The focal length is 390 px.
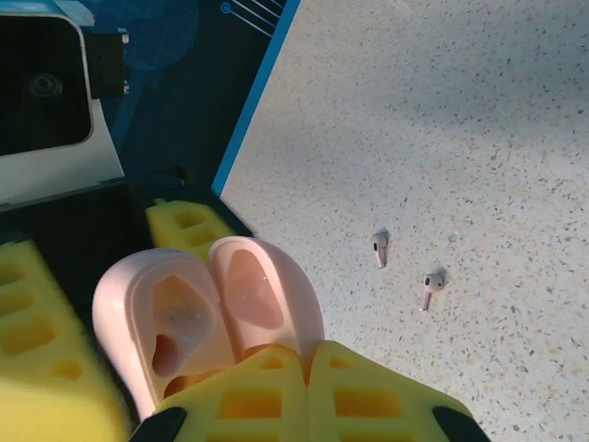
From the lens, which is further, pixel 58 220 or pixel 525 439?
pixel 525 439

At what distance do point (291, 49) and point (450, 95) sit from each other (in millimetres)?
352

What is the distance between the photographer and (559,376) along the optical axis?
0.235 m

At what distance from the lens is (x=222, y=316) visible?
0.321 ft

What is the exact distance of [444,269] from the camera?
31.5cm

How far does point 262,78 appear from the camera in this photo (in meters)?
0.703

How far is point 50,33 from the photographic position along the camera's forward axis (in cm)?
11.2

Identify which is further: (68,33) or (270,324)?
(68,33)

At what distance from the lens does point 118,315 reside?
83mm

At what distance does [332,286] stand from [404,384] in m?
0.348

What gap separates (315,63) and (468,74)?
0.267m

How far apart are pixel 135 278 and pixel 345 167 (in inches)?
15.01

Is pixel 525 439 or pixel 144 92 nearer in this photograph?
pixel 525 439

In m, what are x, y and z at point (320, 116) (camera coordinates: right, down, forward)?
(0.034, -0.138, 0.516)

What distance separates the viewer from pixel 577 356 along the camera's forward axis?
23.0cm

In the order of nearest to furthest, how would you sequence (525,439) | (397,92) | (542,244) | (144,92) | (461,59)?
1. (525,439)
2. (542,244)
3. (461,59)
4. (397,92)
5. (144,92)

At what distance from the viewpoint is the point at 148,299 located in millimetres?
85

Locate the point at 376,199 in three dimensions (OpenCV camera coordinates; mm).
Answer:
(83, -22, 396)

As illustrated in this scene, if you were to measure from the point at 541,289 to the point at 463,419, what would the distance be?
0.240 meters

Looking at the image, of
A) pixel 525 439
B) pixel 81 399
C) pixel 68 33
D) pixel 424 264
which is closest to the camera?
pixel 81 399

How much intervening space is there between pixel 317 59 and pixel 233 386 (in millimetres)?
555

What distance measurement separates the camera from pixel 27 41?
11.0cm

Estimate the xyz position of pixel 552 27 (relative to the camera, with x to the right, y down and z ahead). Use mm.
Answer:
(198, -149, 295)
